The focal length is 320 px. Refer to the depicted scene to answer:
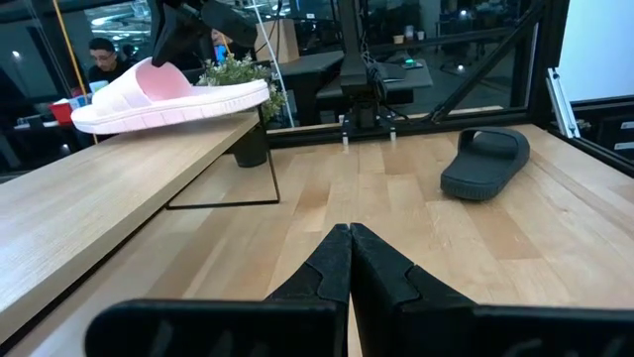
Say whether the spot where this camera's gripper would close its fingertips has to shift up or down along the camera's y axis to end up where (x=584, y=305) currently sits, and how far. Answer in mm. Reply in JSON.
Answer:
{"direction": "down", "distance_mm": 85}

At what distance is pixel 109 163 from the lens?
13.06 inches

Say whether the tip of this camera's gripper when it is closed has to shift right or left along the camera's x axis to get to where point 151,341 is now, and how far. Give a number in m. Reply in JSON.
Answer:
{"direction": "left", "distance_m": 0.029}

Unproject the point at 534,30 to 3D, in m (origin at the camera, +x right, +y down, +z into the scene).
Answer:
(0.439, -0.311, 0.650)

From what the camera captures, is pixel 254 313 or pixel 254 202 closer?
pixel 254 313

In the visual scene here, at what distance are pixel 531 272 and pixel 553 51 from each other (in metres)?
0.552

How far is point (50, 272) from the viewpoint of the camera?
16.0 centimetres

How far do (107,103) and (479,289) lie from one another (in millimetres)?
466

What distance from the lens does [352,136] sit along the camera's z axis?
2.455ft

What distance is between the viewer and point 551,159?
0.532 metres

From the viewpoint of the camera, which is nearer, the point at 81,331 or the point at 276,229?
the point at 81,331

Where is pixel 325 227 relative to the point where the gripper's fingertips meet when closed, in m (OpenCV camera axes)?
(-0.003, 0.043, 0.327)

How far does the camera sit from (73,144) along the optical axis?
2461 millimetres

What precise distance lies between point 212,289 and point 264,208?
0.178 m

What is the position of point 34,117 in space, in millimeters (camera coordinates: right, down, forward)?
(-2126, -480, 2360)

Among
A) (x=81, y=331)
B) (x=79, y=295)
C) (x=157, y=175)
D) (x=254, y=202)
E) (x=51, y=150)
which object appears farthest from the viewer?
(x=51, y=150)

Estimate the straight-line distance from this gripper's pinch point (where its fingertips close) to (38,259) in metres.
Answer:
0.178

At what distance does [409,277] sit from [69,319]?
418 mm

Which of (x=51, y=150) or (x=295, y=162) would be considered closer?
(x=295, y=162)

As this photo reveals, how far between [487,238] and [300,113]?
849mm

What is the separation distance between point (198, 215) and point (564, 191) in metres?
0.540

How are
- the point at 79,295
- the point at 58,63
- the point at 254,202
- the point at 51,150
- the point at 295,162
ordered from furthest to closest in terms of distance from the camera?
the point at 58,63
the point at 51,150
the point at 295,162
the point at 254,202
the point at 79,295

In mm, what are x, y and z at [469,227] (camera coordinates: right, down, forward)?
(182, 56, 391)

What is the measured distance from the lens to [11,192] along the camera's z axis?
0.287 m

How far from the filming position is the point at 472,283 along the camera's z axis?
1.011 ft

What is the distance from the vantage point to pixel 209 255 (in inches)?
16.39

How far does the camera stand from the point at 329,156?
693 mm
